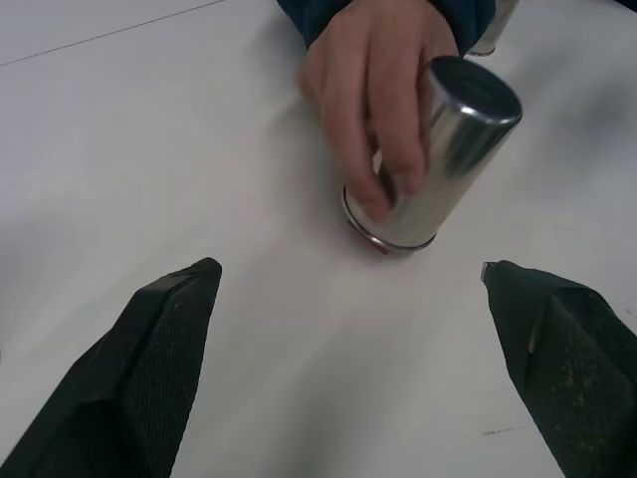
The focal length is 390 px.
Operator: Can you measure the point at x=469, y=29 to the point at x=255, y=23? Report lengths in cm. No need to be exact. Write numbers in words.
Robot: Nineteen centimetres
Operator: Quick sanity check: the point at x=255, y=23 more than 50 centimetres out from the camera? Yes or no?
Robot: No
Operator: Is the point at x=469, y=29 at a shallower depth than the point at x=591, y=463? Yes or no?
Robot: No
Operator: Estimate how far from the lens the point at x=270, y=263 is. Report lengths in cm. No need to be exact. Write numbers in words.
Robot: Twenty-two centimetres
Operator: I'd like the distance from the camera to the point at x=594, y=417. Report lengths in cm. No need to be exact. Write numbers in words.
Robot: Six centimetres
Operator: In this photo, does the point at x=433, y=23 lie less than 50 centimetres from the point the shot was taken from? Yes or no?
Robot: Yes
Operator: Let me know the depth of the point at x=578, y=438. Report lengths in cm. No need to be exact. Write numbers in words.
Robot: Seven centimetres
